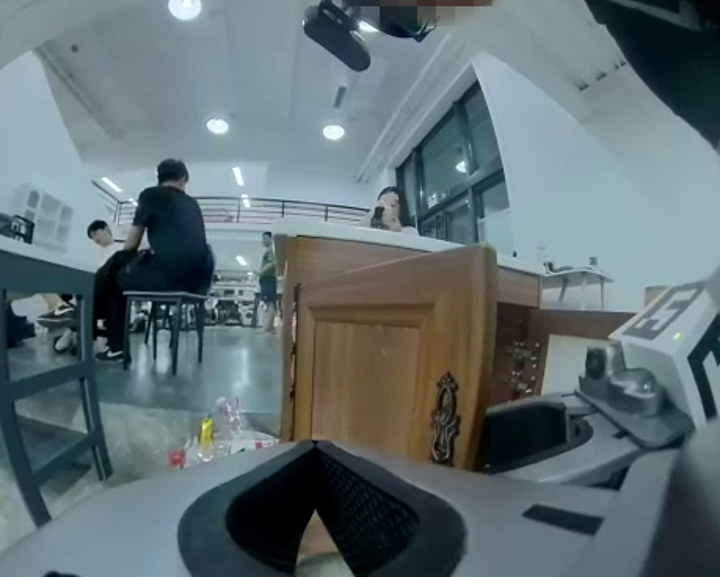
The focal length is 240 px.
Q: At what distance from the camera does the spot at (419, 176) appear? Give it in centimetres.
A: 528.0 centimetres.
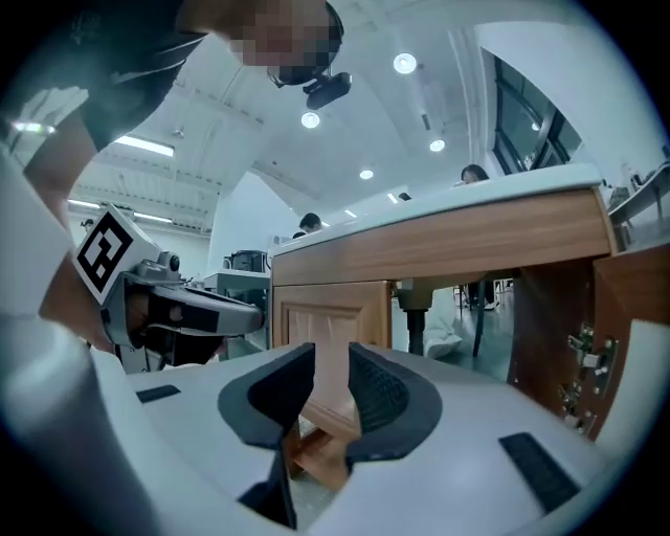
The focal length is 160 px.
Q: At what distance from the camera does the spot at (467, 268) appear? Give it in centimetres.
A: 13.3 centimetres.
